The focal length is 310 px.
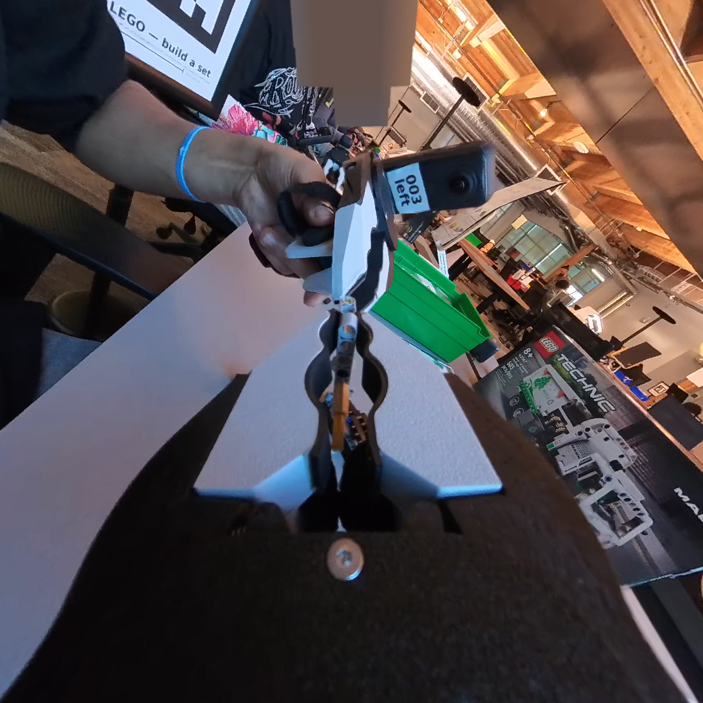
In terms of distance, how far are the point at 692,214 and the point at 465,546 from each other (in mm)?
5979

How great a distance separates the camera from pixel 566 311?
163.1cm

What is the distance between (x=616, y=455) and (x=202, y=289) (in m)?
0.57

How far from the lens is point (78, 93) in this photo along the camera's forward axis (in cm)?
27.0

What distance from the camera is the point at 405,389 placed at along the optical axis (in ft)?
0.29

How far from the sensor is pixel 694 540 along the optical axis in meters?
0.35

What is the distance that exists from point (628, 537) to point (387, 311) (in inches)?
18.24

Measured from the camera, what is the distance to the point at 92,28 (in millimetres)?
257

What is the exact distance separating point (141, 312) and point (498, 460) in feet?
0.98

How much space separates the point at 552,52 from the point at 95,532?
4.74 metres

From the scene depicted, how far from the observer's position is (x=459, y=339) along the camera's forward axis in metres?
0.61

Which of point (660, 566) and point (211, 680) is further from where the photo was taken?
point (660, 566)

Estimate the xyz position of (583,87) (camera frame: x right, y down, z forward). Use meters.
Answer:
(2.416, -2.760, 3.171)

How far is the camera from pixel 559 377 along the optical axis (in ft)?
1.71

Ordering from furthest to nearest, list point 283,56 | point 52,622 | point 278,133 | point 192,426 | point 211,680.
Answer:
point 278,133
point 283,56
point 52,622
point 192,426
point 211,680

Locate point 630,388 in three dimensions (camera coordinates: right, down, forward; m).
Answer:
(4.057, 0.530, 4.515)

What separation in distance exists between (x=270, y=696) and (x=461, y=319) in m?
0.60

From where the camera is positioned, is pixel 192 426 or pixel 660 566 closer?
pixel 192 426

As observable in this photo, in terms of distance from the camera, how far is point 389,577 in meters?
0.05

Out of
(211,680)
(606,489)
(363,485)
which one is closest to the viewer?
(211,680)

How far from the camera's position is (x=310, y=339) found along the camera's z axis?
0.11 m

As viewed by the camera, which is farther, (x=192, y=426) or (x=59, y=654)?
(x=192, y=426)

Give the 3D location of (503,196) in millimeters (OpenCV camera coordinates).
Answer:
(595, -613, 1202)
